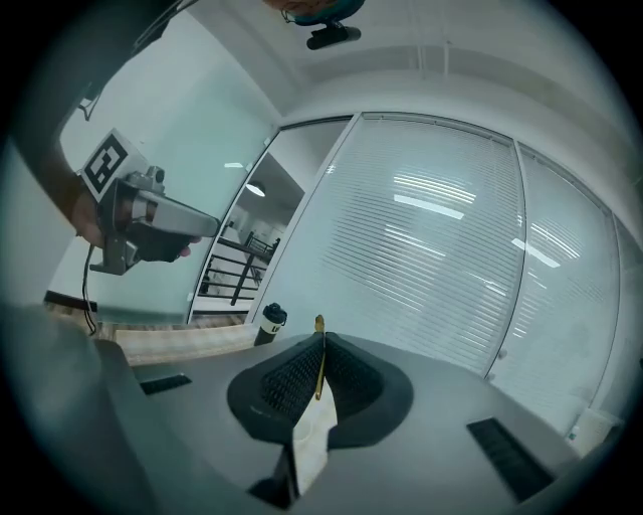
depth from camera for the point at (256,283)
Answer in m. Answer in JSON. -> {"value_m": 2.323}
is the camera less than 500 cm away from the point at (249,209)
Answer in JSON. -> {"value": true}
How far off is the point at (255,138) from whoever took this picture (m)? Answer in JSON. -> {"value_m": 1.244}
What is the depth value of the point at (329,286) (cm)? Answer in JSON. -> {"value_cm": 68.1}
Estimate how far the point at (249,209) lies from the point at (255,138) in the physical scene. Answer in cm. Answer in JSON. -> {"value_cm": 237.0}
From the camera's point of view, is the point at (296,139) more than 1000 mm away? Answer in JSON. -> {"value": true}
